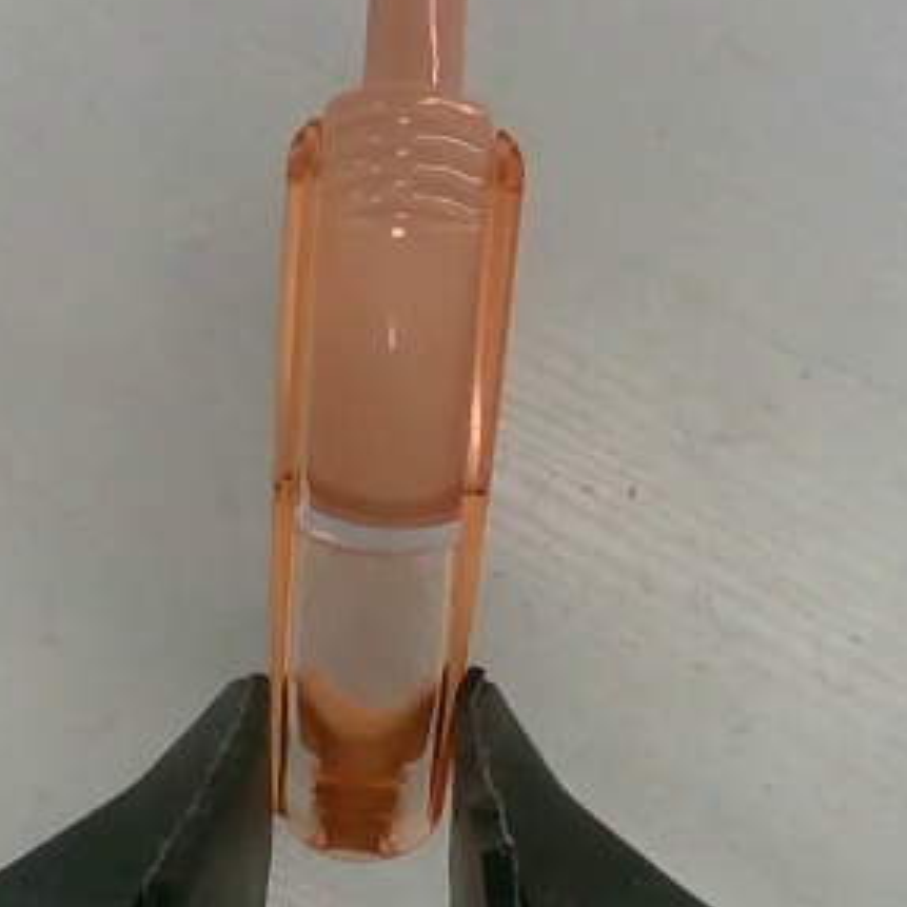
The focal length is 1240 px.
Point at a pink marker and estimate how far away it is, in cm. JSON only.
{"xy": [406, 178], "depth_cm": 12.8}
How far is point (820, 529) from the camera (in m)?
0.242
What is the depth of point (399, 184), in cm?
12.8
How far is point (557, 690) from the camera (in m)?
0.242
